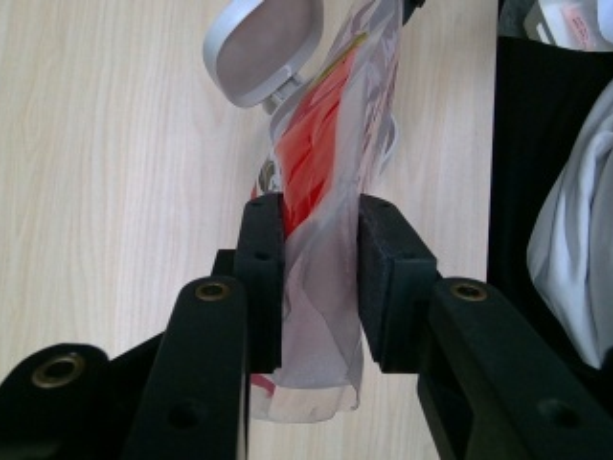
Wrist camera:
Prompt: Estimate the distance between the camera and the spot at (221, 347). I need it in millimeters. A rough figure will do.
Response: 63 millimeters

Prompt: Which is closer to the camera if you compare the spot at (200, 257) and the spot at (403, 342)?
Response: the spot at (403, 342)

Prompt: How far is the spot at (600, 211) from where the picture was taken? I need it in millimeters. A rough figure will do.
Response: 351 millimeters

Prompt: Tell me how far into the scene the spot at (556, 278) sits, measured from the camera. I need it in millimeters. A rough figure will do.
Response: 368 millimeters

